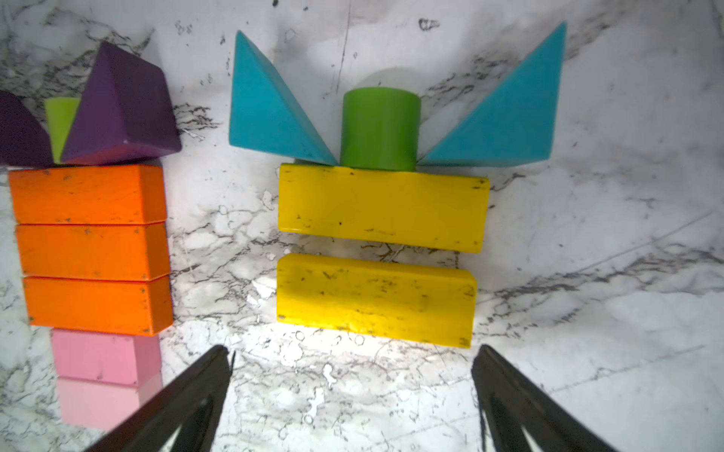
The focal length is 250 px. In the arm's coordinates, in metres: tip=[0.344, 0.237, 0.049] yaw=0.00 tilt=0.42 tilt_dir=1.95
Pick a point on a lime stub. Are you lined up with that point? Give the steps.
Lime stub: pixel (61, 116)
Spot straight below the gripper: (363, 335)
Offset right in the image ≈ -0.153 m
Offset up in the image ≈ 0.095 m
Image right, in the arm's axes = (cos(yaw), sin(yaw)) = (cos(0.00), sin(0.00)) = (1.000, 0.000)
Image up, in the arm's axes = (-sin(yaw), cos(yaw)) = (0.000, 1.000)
Move = offset right × image right + offset up × image up = -0.153 × (1.000, 0.000) + 0.095 × (0.000, 1.000) = (-0.153, 0.095) m
Target = tip + move = (0.344, 0.237) + (-0.153, 0.095) = (0.191, 0.332) m
Length of the move = √((-0.153)² + 0.095²) = 0.180 m
Lined up (within 0.02 m)? 0.180 ≥ 0.02, so no
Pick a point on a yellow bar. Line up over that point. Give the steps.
Yellow bar: pixel (383, 206)
Spot straight below the gripper: (363, 335)
Offset right in the image ≈ 0.008 m
Offset up in the image ≈ 0.055 m
Image right, in the arm's axes = (cos(yaw), sin(yaw)) = (cos(0.00), sin(0.00)) = (1.000, 0.000)
Image up, in the arm's axes = (-sin(yaw), cos(yaw)) = (0.000, 1.000)
Move = offset right × image right + offset up × image up = 0.008 × (1.000, 0.000) + 0.055 × (0.000, 1.000) = (0.008, 0.055) m
Target = tip + move = (0.344, 0.237) + (0.008, 0.055) = (0.352, 0.292) m
Length of the move = √(0.008² + 0.055²) = 0.056 m
Already lined up (within 0.02 m)? 0.056 ≥ 0.02, so no
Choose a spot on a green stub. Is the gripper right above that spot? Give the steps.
Green stub: pixel (379, 129)
Spot straight below the gripper: (363, 335)
Offset right in the image ≈ 0.006 m
Offset up in the image ≈ 0.084 m
Image right, in the arm's axes = (cos(yaw), sin(yaw)) = (cos(0.00), sin(0.00)) = (1.000, 0.000)
Image up, in the arm's axes = (-sin(yaw), cos(yaw)) = (0.000, 1.000)
Move = offset right × image right + offset up × image up = 0.006 × (1.000, 0.000) + 0.084 × (0.000, 1.000) = (0.006, 0.084) m
Target = tip + move = (0.344, 0.237) + (0.006, 0.084) = (0.350, 0.321) m
Length of the move = √(0.006² + 0.084²) = 0.084 m
Lined up (within 0.02 m)? 0.084 ≥ 0.02, so no
